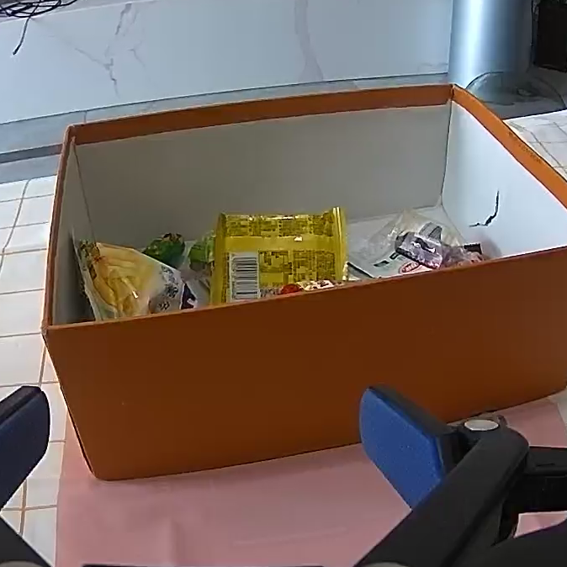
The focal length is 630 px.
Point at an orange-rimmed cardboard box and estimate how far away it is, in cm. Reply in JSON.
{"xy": [226, 384], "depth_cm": 29.0}
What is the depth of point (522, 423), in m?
0.33
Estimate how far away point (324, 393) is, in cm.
30.3
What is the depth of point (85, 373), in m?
0.28
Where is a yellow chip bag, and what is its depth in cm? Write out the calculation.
Location: (264, 256)
Edges: (215, 259), (347, 252)
Size in the image = √((347 - 215)² + (259 - 252)²) = 132 px
Physical size ≈ 8.5 cm
Depth = focal length × physical size / size in the image = 630 × 8.5 / 132 = 40.6 cm
